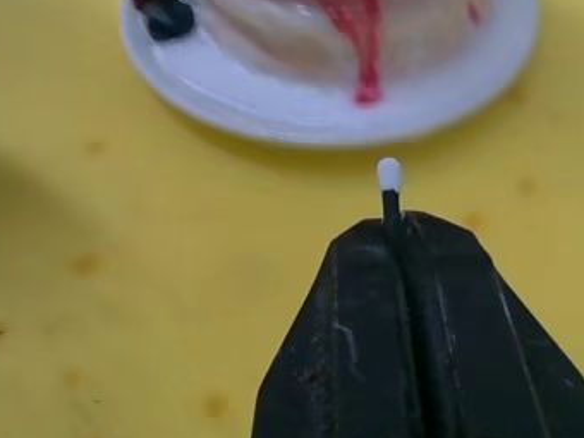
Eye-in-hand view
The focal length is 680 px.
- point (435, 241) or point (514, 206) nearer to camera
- point (435, 241)
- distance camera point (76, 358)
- about 16.2 cm
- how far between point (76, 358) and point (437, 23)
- about 12.1 cm
